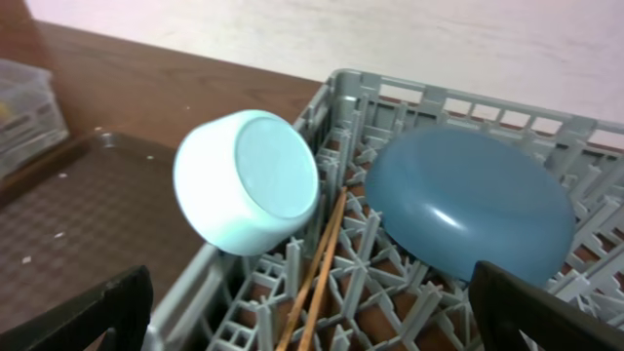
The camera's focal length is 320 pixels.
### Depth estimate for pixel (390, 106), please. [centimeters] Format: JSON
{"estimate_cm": 48.7}

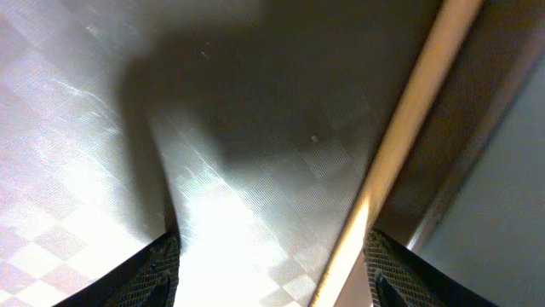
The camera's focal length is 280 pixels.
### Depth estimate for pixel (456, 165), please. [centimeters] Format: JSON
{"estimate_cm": 9.1}

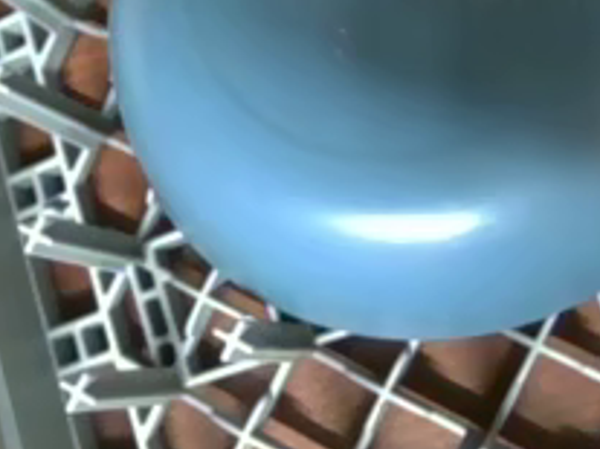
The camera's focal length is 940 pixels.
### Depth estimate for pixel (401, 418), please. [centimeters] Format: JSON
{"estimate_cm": 34.5}

